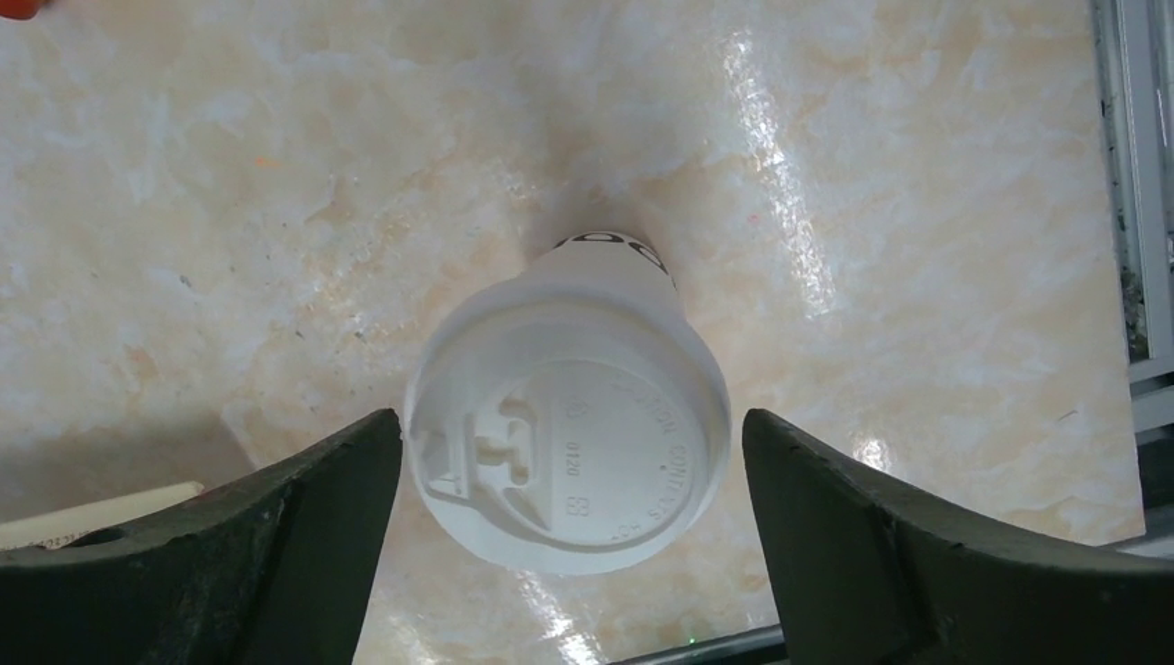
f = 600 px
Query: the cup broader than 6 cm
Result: Yes.
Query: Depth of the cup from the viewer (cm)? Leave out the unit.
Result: 15.0
